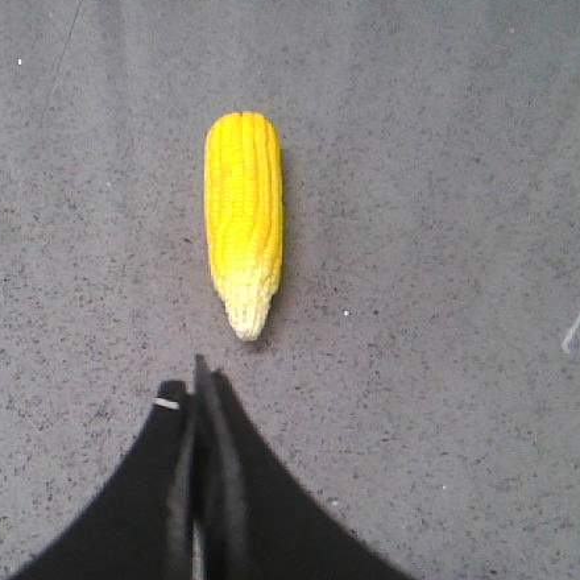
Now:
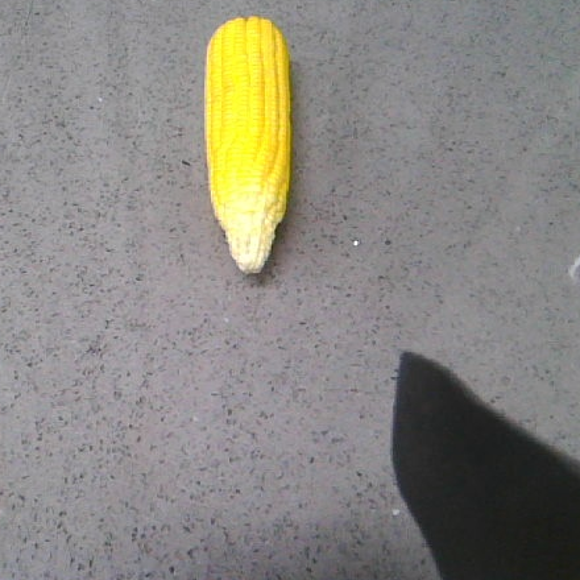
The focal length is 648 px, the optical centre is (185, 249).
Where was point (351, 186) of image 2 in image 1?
[340, 261]
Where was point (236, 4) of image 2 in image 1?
[232, 99]
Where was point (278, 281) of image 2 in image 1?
[274, 348]
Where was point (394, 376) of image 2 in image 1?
[385, 438]
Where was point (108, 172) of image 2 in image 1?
[116, 249]
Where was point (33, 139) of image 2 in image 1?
[47, 220]
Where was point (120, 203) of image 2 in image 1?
[126, 277]
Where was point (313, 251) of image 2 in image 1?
[306, 320]
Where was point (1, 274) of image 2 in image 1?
[16, 344]
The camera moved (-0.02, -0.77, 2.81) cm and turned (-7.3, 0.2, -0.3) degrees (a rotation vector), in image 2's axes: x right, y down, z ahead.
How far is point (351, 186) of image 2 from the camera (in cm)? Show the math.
In image 1: (340, 261)
Lens distortion: small
Without the rotation = (340, 261) rotated by (7.3, -0.2, 0.3) degrees = (339, 179)
Shift in x = 339 - 351 = -12 px
Pixels from centre = 339 - 185 = 154 px
Depth = (focal length * move right - pixels from centre * move ahead) / shift = (648 * (-0.02) - 154 * 2.81) / (-12) = (-12.96 - 432.74) / (-12) = -445.7 / (-12) = 37.1 cm
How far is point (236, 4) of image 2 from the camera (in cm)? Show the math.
In image 1: (232, 99)
Lens distortion: small
Without the rotation = (232, 99) rotated by (7.3, -0.2, 0.3) degrees = (233, 9)
Shift in y = 9 - 4 = 5 px, too small to triangulate
Depth: about 49.1 cm
